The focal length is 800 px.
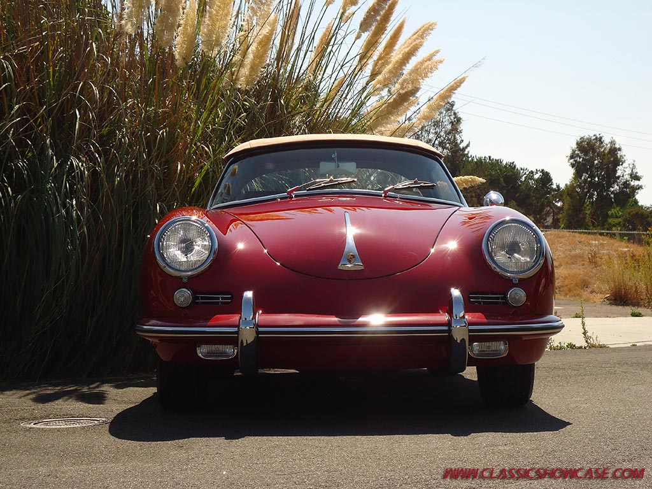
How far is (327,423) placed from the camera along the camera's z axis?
334cm

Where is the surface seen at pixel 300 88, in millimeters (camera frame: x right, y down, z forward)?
(-207, -1252, 6438)

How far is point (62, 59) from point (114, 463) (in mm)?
3229

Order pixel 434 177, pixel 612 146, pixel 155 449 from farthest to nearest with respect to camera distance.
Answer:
pixel 612 146, pixel 434 177, pixel 155 449

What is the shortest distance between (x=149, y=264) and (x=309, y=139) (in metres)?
1.40

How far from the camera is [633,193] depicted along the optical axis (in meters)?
49.5

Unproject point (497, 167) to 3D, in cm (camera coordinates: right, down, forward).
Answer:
(1444, -646, 6762)

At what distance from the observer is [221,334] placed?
126 inches

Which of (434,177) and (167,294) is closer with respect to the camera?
(167,294)

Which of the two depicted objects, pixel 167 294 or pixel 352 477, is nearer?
pixel 352 477

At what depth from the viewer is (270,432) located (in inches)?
124

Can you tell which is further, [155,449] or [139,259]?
[139,259]

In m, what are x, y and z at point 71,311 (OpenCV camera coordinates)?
(-1.50, 0.39, 4.73)

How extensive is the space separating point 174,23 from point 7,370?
101 inches

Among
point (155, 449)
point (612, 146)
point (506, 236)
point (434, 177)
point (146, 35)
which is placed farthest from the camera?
point (612, 146)

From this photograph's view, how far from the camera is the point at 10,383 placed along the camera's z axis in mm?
4551

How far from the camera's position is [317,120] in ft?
20.7

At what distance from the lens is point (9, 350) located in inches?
183

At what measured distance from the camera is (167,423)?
3.37 m

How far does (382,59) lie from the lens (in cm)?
670

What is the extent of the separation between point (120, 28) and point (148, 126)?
0.92m

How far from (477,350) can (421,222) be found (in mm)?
665

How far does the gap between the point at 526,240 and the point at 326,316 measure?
948mm
